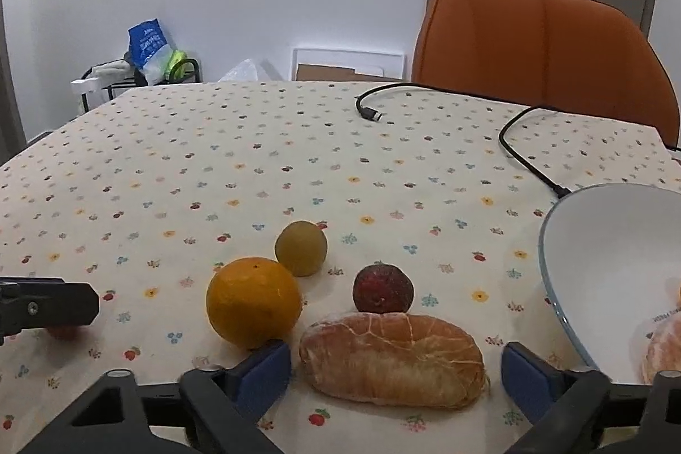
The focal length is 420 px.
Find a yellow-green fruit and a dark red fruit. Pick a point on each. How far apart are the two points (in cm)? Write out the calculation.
Yellow-green fruit: at (301, 248), depth ≈ 19.0 cm
Dark red fruit: at (383, 290), depth ≈ 17.1 cm
Gap in the image plane ≈ 4.2 cm
Depth gap = 19.0 - 17.1 = 1.9 cm
Straight-line distance = √(gap in the image plane² + depth gap²) = √(4.2² + 1.9²) = 4.6 cm
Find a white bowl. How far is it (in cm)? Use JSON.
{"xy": [597, 235], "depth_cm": 20.5}
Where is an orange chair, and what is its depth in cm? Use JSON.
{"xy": [541, 49], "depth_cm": 56.4}
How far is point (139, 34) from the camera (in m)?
1.351
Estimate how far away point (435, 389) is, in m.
0.144
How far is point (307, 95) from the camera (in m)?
0.421
